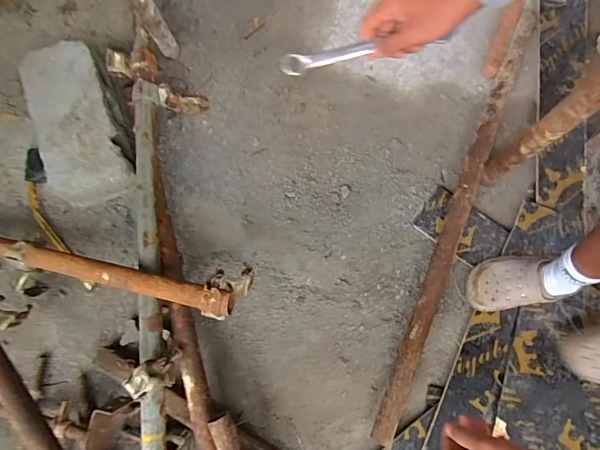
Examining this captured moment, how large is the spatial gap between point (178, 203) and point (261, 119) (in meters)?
0.328

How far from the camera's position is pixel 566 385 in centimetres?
92.7

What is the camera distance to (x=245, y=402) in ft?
3.166

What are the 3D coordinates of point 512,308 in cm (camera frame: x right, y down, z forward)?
(50.1, 19.6, 97.2)

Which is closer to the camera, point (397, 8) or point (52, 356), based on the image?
point (397, 8)

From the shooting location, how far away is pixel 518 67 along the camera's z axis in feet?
3.473

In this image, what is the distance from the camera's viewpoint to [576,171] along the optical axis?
3.437 ft

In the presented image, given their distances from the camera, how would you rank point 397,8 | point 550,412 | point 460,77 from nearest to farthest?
point 397,8
point 550,412
point 460,77

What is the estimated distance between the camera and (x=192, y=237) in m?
1.051

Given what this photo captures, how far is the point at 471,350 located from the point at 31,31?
1.434 metres

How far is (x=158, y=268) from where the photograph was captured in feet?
3.008

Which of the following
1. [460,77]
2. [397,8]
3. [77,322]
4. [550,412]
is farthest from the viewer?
[460,77]

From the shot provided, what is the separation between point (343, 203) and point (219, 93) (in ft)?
1.479

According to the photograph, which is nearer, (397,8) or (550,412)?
(397,8)

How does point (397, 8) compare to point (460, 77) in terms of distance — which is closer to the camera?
point (397, 8)

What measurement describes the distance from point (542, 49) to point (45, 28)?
54.01 inches

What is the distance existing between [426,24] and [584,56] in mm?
990

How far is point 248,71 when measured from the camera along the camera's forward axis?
1128 mm

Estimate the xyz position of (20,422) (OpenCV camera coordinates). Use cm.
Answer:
(-53.4, 37.8, 78.8)

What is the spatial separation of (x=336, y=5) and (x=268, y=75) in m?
0.280

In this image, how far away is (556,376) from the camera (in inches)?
36.66

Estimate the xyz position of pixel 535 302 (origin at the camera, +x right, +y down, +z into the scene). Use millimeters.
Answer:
(529, 173, 927)

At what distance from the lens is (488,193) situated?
3.492ft
